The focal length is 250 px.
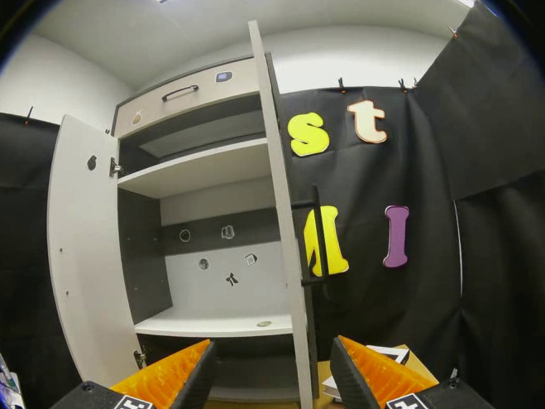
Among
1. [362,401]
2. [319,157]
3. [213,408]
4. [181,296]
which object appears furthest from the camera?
[319,157]

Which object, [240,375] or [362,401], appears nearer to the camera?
[362,401]

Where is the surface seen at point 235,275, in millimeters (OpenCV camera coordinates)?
(-124, 262, 795)

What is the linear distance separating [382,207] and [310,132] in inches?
19.98

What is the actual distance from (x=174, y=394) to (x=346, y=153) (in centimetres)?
115.5

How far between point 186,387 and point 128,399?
0.031m

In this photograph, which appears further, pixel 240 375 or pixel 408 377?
pixel 240 375

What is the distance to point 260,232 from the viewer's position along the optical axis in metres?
0.809

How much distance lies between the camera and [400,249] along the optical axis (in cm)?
99.6

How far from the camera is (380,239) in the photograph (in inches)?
39.72

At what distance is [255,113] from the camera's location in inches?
27.01

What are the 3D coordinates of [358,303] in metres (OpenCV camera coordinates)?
(0.379, 0.466, 0.956)

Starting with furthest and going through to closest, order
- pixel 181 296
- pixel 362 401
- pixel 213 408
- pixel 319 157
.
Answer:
pixel 319 157 > pixel 181 296 > pixel 213 408 > pixel 362 401

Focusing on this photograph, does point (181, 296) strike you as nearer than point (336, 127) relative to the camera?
Yes

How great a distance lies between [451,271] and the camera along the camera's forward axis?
37.21 inches

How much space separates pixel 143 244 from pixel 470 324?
1.513 metres

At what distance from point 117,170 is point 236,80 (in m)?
0.446

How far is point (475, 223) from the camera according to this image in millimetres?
868

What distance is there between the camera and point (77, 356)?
0.310 meters

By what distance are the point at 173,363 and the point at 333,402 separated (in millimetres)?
604

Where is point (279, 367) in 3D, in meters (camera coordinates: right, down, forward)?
(0.023, 0.538, 0.593)

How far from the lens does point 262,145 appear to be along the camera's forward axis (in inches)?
21.00

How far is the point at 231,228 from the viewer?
0.829 m
